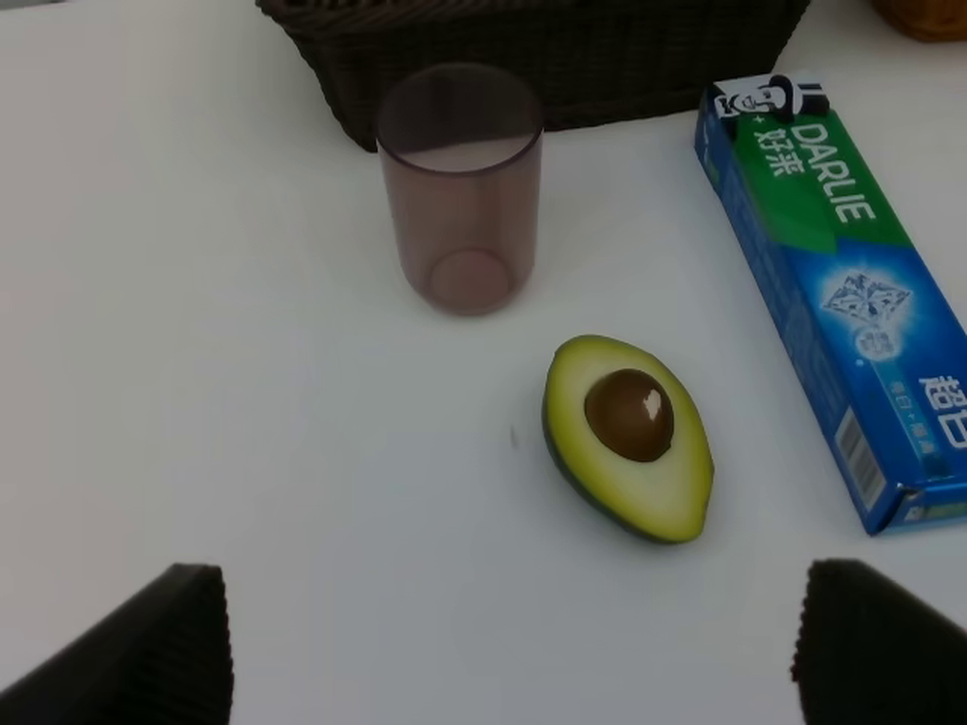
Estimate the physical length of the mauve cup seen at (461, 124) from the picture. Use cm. 10.9 centimetres
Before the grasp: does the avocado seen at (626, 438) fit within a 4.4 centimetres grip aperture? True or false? false
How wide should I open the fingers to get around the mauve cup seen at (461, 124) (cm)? 6.3 centimetres
